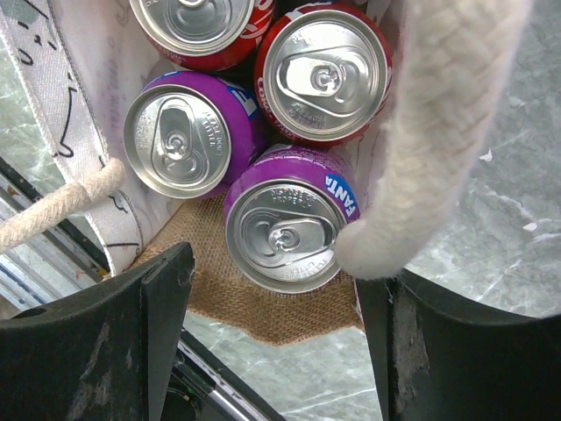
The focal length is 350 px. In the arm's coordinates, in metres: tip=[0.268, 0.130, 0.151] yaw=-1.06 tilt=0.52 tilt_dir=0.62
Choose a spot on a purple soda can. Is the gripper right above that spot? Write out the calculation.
Purple soda can: pixel (195, 127)
Where the gripper would land: (279, 246)
Offset right in the picture ≈ -0.042 m
Offset up in the picture ≈ 0.046 m
Picture right, in the arm's axes = (cos(yaw), sin(yaw)) = (cos(-1.06), sin(-1.06)) = (0.489, -0.872)
Picture up, in the arm's axes = (-sin(yaw), cos(yaw)) = (0.872, 0.489)
Move = offset right × picture right + offset up × picture up = -0.042 × (0.489, -0.872) + 0.046 × (0.872, 0.489) = (0.020, 0.059) m
Goal = tip + move = (0.268, 0.130) + (0.020, 0.059) = (0.288, 0.189) m
Length of the move = √(0.020² + 0.059²) = 0.062 m
Lined up (within 0.02 m)? 0.062 ≥ 0.02, so no
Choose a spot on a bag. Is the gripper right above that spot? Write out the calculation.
Bag: pixel (82, 54)
Where the gripper would land: (279, 246)
Offset right in the picture ≈ -0.100 m
Offset up in the picture ≈ 0.079 m
Picture right, in the arm's axes = (cos(yaw), sin(yaw)) = (cos(-1.06), sin(-1.06)) = (0.489, -0.872)
Picture up, in the arm's axes = (-sin(yaw), cos(yaw)) = (0.872, 0.489)
Move = offset right × picture right + offset up × picture up = -0.100 × (0.489, -0.872) + 0.079 × (0.872, 0.489) = (0.020, 0.126) m
Goal = tip + move = (0.268, 0.130) + (0.020, 0.126) = (0.288, 0.256) m
Length of the move = √(0.020² + 0.126²) = 0.128 m
Lined up (within 0.02 m)? 0.128 ≥ 0.02, so no
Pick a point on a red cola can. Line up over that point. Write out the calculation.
Red cola can: pixel (324, 63)
Where the gripper would land: (279, 246)
Offset right in the picture ≈ 0.016 m
Offset up in the picture ≈ 0.074 m
Picture right, in the arm's axes = (cos(yaw), sin(yaw)) = (cos(-1.06), sin(-1.06)) = (0.489, -0.872)
Picture up, in the arm's axes = (-sin(yaw), cos(yaw)) = (0.872, 0.489)
Move = offset right × picture right + offset up × picture up = 0.016 × (0.489, -0.872) + 0.074 × (0.872, 0.489) = (0.072, 0.022) m
Goal = tip + move = (0.268, 0.130) + (0.072, 0.022) = (0.340, 0.152) m
Length of the move = √(0.072² + 0.022²) = 0.075 m
Already lined up (within 0.02 m)? 0.075 ≥ 0.02, so no
